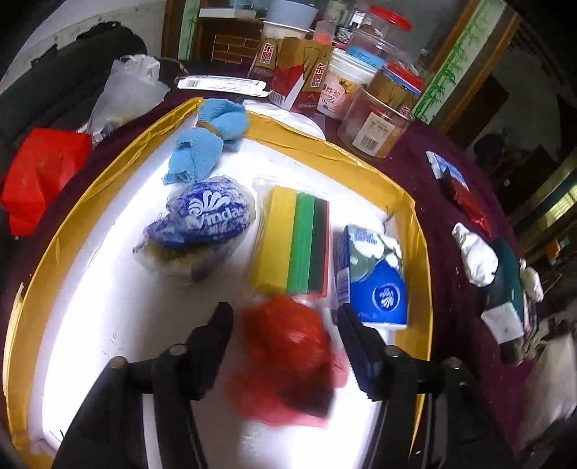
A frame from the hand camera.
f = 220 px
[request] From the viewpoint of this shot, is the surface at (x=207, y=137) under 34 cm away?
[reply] Yes.
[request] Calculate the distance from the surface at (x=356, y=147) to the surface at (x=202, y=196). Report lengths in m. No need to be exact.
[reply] It comes to 0.23 m.
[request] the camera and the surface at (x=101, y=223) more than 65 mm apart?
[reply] Yes.
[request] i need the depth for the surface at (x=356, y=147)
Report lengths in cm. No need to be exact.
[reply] Estimated at 27 cm.
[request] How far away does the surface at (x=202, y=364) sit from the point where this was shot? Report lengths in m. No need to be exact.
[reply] About 0.07 m.
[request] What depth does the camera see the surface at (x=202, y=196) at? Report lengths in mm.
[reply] The surface at (x=202, y=196) sits about 124 mm away.
